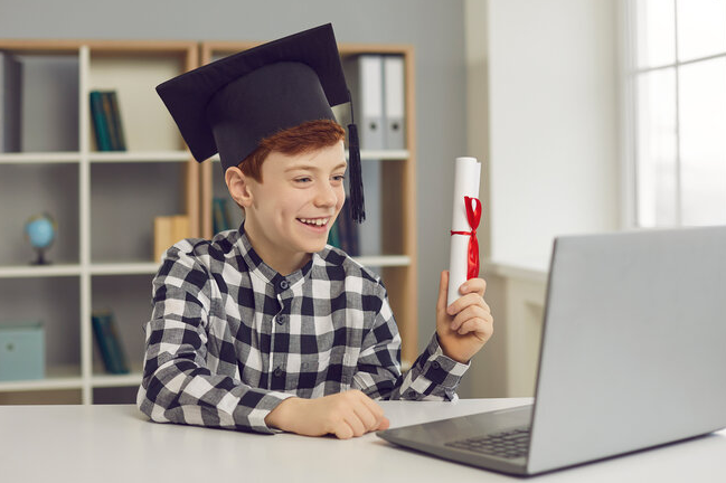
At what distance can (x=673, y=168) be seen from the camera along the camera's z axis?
116 inches

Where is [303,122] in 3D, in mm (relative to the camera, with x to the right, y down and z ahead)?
(-93, -187, 1392)

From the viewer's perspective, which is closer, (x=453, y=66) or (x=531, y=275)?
(x=531, y=275)

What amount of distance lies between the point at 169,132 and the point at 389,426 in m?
2.42

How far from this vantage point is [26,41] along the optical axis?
2914 mm

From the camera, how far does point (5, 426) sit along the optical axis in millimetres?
1144

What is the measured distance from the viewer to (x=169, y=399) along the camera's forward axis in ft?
3.78

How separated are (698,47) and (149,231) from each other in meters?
2.02

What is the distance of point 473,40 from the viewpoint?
3427 mm

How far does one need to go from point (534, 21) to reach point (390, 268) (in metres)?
1.07

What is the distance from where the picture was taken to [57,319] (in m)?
3.26

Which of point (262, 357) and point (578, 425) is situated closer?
point (578, 425)

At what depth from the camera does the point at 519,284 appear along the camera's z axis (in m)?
3.12

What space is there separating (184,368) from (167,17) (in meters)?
2.38

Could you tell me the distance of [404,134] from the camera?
3.15 metres

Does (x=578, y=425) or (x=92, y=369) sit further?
(x=92, y=369)

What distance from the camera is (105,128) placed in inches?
120

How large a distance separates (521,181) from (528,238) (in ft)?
0.71

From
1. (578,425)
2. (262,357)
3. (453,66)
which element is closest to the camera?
(578,425)

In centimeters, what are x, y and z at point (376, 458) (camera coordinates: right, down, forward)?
(1, 23, 94)

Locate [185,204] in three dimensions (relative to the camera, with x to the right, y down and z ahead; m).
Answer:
(-0.65, -0.14, 3.26)

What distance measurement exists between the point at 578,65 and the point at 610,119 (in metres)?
0.24

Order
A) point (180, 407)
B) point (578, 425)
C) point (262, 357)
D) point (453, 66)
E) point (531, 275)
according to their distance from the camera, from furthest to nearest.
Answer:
1. point (453, 66)
2. point (531, 275)
3. point (262, 357)
4. point (180, 407)
5. point (578, 425)
